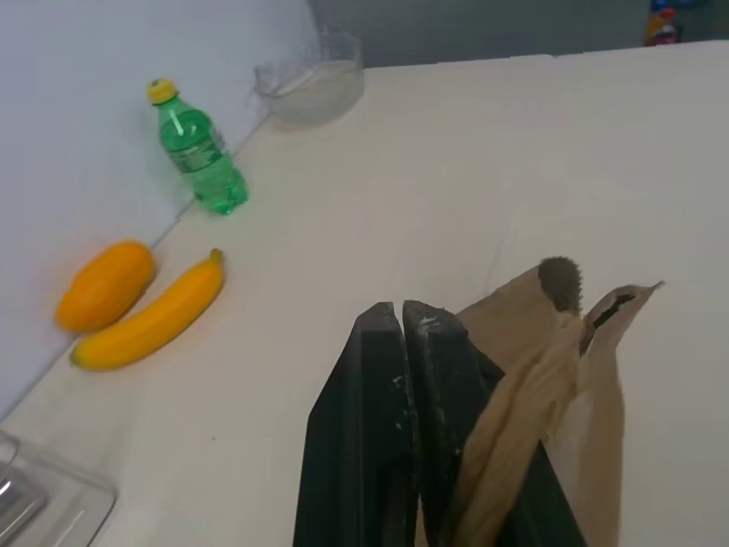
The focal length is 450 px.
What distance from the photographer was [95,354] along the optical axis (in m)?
0.41

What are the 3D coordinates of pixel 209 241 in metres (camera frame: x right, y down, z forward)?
(-0.181, -0.044, 0.526)

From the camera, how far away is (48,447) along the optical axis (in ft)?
1.28

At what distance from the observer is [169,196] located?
564 millimetres

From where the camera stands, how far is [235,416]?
0.36 metres

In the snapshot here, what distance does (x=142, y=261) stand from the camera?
478 mm

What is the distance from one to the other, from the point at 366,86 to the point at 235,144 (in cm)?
21.5

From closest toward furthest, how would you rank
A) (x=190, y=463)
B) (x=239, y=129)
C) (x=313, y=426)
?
(x=313, y=426), (x=190, y=463), (x=239, y=129)

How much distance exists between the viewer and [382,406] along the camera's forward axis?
6.4cm

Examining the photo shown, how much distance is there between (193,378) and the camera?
396mm

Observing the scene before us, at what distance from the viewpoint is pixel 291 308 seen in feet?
1.37

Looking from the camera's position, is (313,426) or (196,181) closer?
(313,426)

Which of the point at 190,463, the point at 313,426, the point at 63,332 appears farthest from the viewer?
the point at 63,332

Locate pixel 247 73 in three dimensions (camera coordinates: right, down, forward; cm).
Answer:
(-17.1, -30.1, 65.7)

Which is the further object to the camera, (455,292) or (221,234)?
(221,234)

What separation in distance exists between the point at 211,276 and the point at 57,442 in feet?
0.64

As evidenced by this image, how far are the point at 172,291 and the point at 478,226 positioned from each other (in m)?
0.29

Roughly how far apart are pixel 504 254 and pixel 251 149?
16.31 inches

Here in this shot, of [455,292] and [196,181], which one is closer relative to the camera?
[455,292]

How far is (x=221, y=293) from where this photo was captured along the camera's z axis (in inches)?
17.99

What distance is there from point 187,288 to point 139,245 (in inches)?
4.19

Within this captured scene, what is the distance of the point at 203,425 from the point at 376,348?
13.10 inches

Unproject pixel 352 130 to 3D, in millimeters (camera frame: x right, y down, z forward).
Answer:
(-16, -199, 606)
